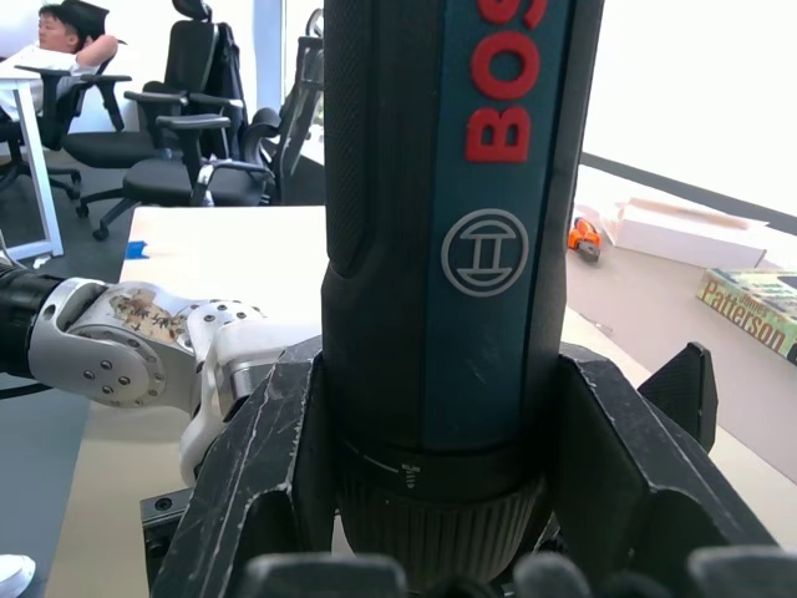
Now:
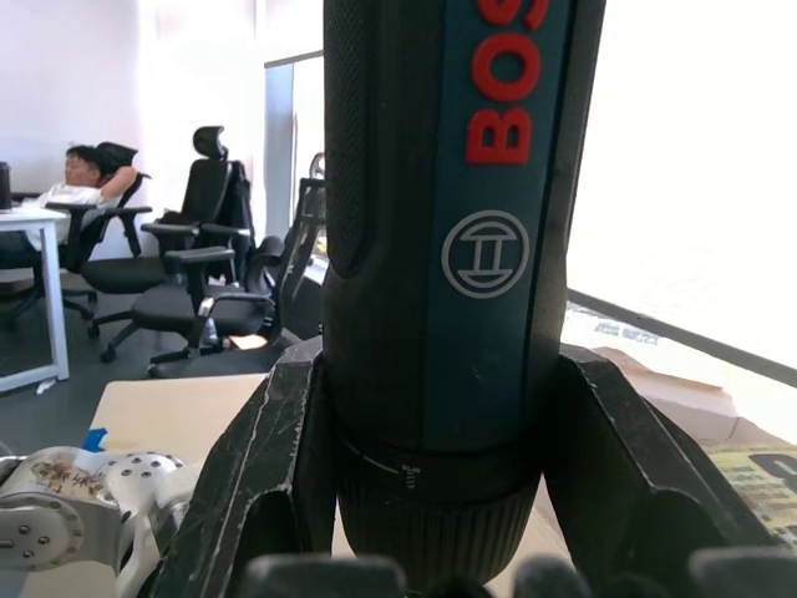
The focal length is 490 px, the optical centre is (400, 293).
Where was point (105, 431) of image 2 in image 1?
[145, 243]
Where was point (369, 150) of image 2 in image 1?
on the gripper
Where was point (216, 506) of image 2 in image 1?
on the gripper
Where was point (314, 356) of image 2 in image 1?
on the gripper
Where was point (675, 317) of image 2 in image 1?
[697, 173]
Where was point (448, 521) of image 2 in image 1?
on the gripper
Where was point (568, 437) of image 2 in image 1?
on the gripper
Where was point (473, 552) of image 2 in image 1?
on the gripper
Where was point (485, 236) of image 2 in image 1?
moved
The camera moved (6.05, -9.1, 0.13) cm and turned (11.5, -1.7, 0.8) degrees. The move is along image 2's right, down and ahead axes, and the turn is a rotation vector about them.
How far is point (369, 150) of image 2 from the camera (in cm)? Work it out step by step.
Match in image 1: it moves with the camera, so can't triangulate
Depth by eye ≈ 6.0 cm
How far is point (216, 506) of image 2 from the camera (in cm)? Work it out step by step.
Match in image 1: it moves with the camera, so can't triangulate
Depth by eye ≈ 5.7 cm
